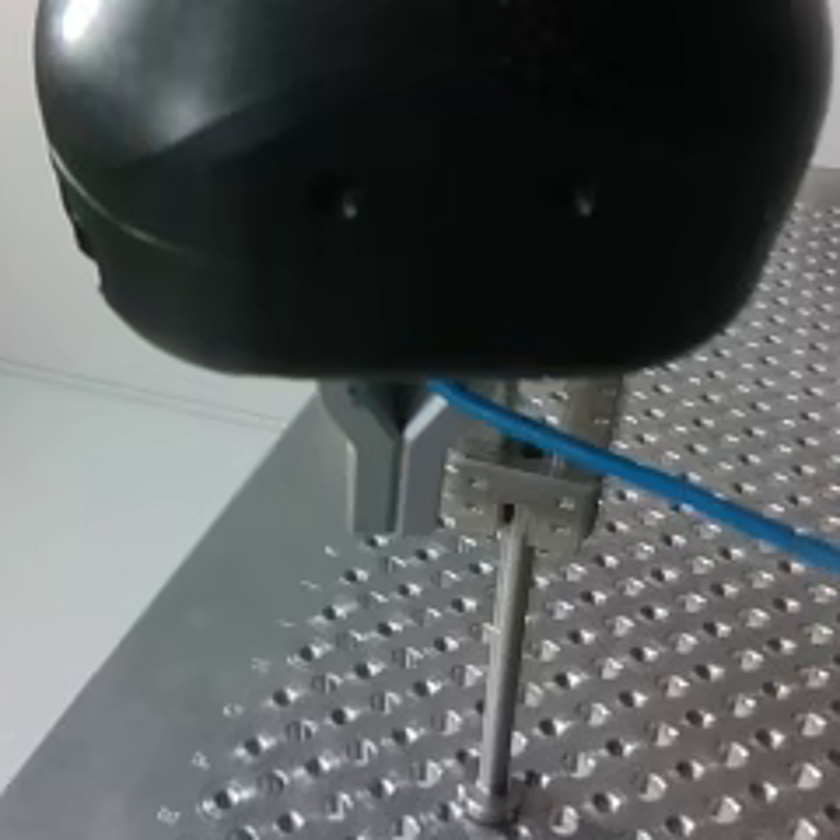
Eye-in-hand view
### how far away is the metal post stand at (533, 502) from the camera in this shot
about 9.0 inches

